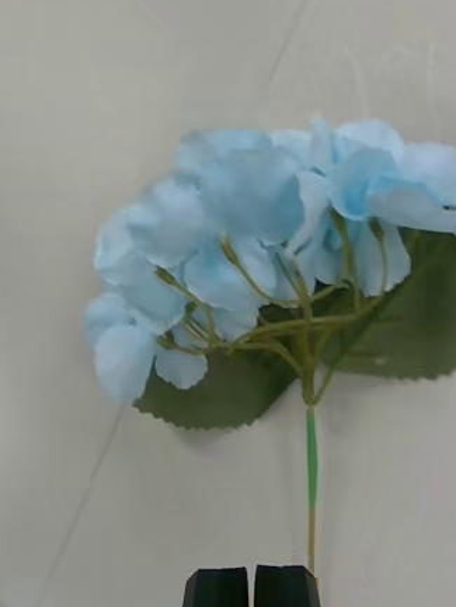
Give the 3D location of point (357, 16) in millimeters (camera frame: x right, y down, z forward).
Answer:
(59, -132, 252)

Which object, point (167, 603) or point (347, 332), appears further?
point (167, 603)

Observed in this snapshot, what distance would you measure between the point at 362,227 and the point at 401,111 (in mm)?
82

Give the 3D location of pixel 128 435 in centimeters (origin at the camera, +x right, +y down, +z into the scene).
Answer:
(-5.5, 7.3, 30.4)

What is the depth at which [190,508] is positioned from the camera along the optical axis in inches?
11.25

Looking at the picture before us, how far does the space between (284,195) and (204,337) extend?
0.076 meters

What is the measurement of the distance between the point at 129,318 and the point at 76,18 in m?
0.203

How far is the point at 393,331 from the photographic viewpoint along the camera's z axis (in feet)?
0.786

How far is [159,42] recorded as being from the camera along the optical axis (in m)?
0.300

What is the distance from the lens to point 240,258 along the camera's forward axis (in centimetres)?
19.2

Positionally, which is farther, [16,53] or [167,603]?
[16,53]

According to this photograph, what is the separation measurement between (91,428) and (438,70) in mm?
253

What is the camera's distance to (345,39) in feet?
0.834

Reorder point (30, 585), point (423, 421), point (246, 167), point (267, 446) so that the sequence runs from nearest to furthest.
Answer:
1. point (246, 167)
2. point (423, 421)
3. point (267, 446)
4. point (30, 585)

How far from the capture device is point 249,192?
17.7 cm

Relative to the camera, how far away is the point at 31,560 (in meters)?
0.334

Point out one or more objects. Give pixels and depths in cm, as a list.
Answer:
- thin green stem (312, 478): 25.6 cm

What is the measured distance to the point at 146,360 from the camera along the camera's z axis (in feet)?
0.773
